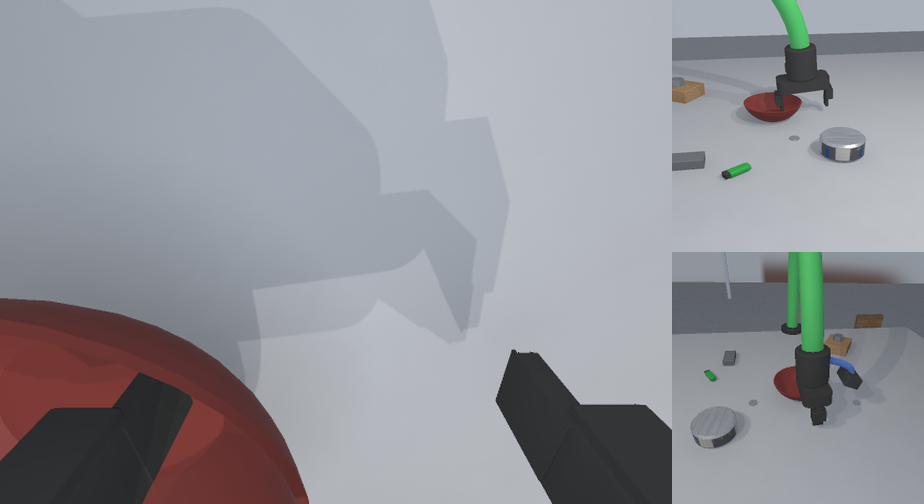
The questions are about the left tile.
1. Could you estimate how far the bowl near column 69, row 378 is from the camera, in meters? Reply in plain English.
The camera sees the bowl near column 69, row 378 at a depth of 0.090m.
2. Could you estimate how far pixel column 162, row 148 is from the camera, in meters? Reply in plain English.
The camera sees pixel column 162, row 148 at a depth of 0.071m.
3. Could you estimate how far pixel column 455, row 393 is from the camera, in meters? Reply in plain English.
The camera sees pixel column 455, row 393 at a depth of 0.113m.
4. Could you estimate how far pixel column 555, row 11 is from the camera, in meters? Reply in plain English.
The camera sees pixel column 555, row 11 at a depth of 0.067m.
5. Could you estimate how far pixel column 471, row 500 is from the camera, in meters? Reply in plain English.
The camera sees pixel column 471, row 500 at a depth of 0.143m.
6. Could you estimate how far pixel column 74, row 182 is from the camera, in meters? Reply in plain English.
The camera sees pixel column 74, row 182 at a depth of 0.072m.
